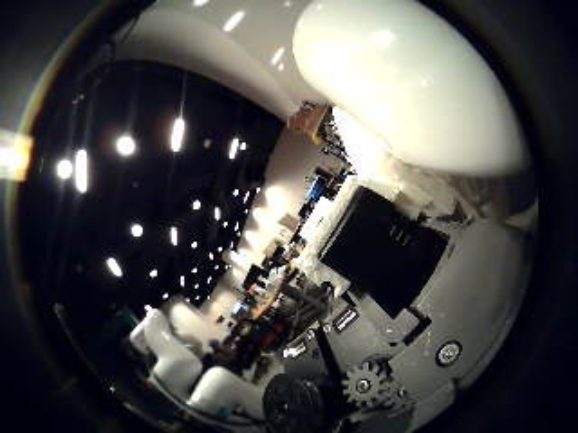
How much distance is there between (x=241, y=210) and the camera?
20.835 feet

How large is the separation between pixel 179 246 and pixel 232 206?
2625 mm

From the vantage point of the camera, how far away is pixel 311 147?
17.448ft

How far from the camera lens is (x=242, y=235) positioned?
7.400 metres

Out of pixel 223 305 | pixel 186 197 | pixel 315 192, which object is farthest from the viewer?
pixel 223 305

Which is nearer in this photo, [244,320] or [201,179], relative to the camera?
[244,320]

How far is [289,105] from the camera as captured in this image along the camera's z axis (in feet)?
7.806

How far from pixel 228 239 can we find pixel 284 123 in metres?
6.273

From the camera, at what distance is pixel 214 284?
6786 millimetres

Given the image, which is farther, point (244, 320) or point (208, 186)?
point (208, 186)

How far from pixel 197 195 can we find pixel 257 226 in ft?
11.801

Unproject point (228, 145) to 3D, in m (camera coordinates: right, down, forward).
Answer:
(-1.892, -2.223, 3.873)

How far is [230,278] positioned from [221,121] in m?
7.696

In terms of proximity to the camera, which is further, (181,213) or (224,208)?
(224,208)

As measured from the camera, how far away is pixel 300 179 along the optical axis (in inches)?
226.81

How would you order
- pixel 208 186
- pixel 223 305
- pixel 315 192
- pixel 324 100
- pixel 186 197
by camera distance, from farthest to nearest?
pixel 223 305
pixel 315 192
pixel 208 186
pixel 186 197
pixel 324 100

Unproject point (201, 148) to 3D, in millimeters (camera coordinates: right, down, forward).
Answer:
(-2345, -1793, 3105)

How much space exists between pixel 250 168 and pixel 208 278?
602.5cm

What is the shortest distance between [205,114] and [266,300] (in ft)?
13.615

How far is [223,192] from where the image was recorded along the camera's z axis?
186.93 inches

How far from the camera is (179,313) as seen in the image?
12.851 ft

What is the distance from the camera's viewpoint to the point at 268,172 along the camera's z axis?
626.4 centimetres

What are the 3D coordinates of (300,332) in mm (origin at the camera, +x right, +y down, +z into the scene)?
(209, 1919, 1774)
